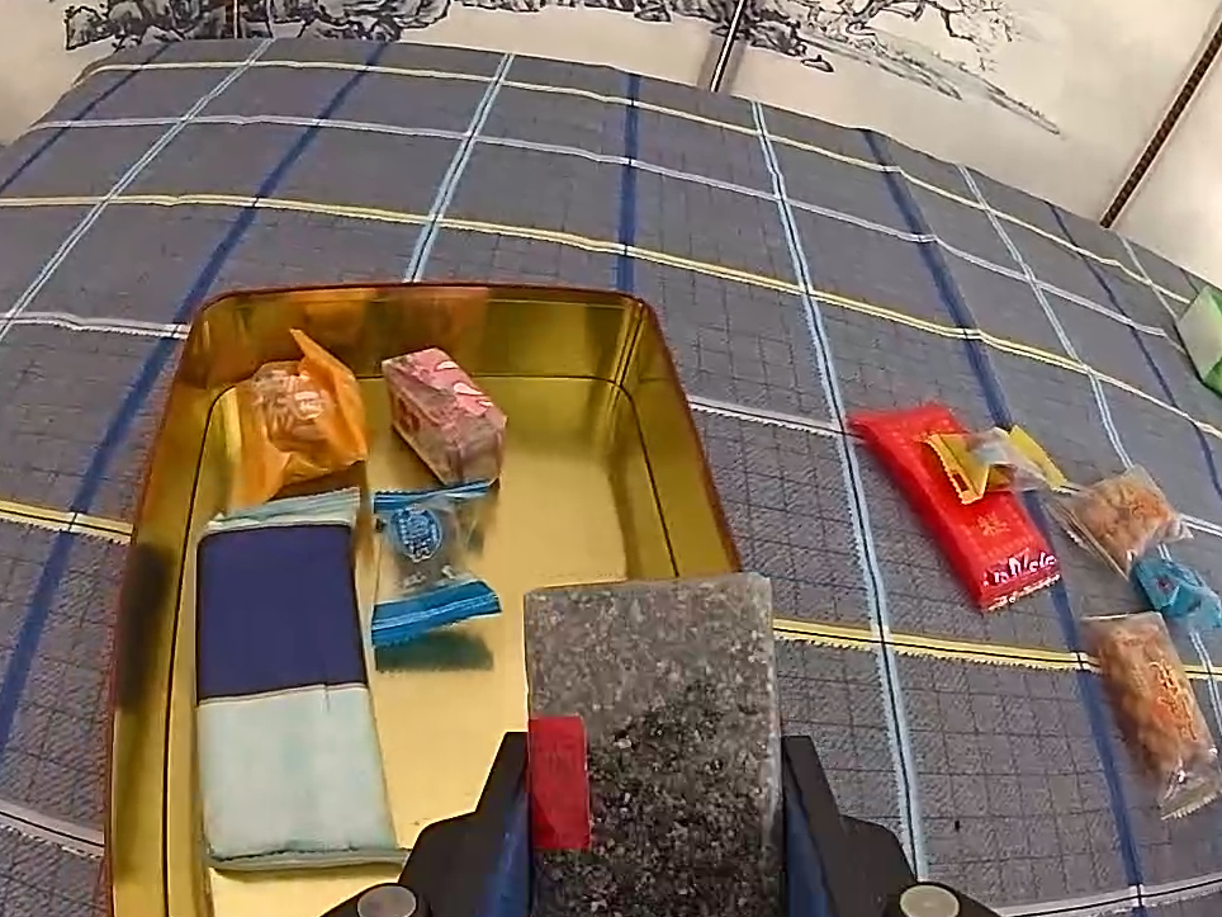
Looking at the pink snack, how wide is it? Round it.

3 cm

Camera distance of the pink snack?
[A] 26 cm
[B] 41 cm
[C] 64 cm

[A] 26 cm

